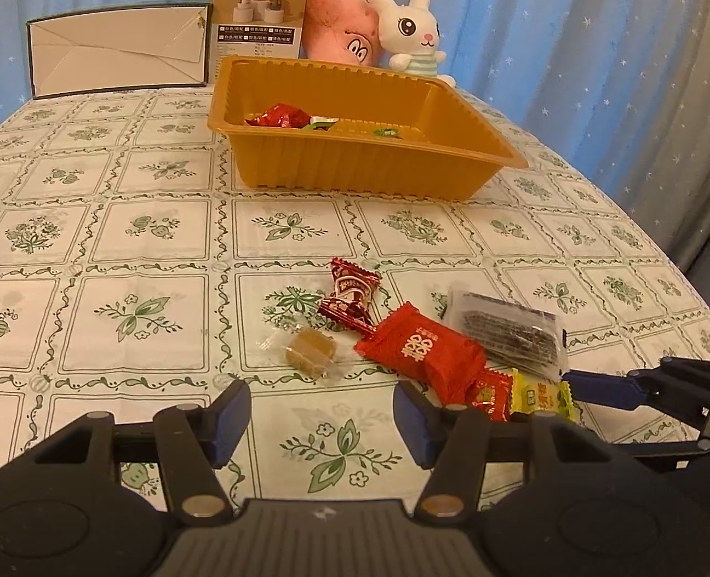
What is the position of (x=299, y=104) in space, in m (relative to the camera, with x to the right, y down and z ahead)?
(-0.062, -0.213, 0.439)

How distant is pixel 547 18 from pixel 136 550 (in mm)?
1067

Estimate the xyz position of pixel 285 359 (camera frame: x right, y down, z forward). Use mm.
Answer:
(-37, 38, 213)

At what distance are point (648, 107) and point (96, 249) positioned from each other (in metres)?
1.282

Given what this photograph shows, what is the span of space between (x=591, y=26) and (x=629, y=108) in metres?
0.295

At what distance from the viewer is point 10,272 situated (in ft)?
0.671

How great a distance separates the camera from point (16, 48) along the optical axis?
0.647 m

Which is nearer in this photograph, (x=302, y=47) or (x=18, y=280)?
(x=18, y=280)

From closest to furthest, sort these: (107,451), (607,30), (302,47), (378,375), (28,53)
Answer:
(107,451), (378,375), (28,53), (302,47), (607,30)

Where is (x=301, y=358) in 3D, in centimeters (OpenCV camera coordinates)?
(-2.7, 3.5, 20.3)

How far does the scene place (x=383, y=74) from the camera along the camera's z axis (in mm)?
442

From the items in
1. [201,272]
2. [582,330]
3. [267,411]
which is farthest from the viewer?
[582,330]

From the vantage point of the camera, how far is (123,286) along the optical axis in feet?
0.731

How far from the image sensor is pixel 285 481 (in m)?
0.164

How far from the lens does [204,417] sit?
90 millimetres

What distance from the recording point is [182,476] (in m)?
0.064

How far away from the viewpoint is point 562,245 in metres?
0.371

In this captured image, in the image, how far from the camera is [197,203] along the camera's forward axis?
0.978 ft

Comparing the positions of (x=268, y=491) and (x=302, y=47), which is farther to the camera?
(x=302, y=47)

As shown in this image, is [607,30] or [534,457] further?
[607,30]

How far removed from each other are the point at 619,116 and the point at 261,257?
43.72 inches

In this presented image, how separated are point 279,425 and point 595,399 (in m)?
0.180

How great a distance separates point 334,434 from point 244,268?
0.125m
